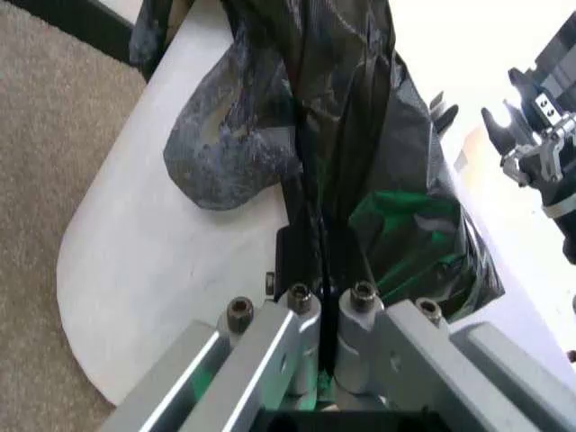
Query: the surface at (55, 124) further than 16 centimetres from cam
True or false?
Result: True.
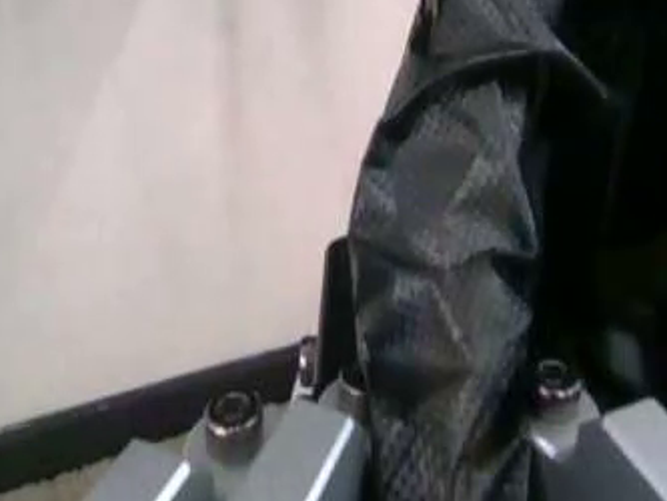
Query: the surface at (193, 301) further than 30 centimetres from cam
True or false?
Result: True.
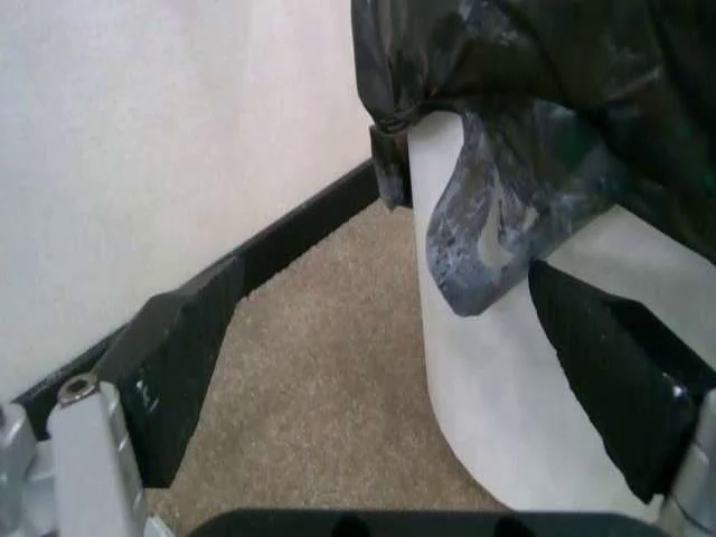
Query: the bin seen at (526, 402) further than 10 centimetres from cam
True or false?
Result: True.
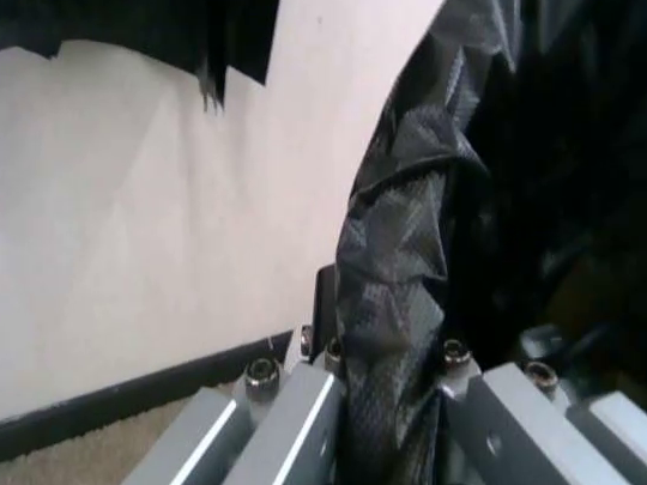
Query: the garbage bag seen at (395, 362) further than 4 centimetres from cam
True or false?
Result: True.
